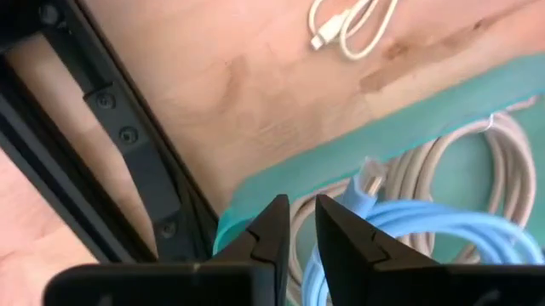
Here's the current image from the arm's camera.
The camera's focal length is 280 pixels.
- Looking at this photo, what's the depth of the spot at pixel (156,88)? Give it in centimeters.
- 17.3 centimeters.
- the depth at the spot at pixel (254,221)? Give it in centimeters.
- 8.0 centimeters.
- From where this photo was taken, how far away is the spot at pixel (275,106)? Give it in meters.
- I'd estimate 0.184 meters.
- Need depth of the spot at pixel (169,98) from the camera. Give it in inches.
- Its depth is about 6.9 inches.
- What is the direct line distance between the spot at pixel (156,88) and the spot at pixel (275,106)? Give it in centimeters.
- Looks like 7.7 centimeters.
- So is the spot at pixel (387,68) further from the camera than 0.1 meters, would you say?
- yes
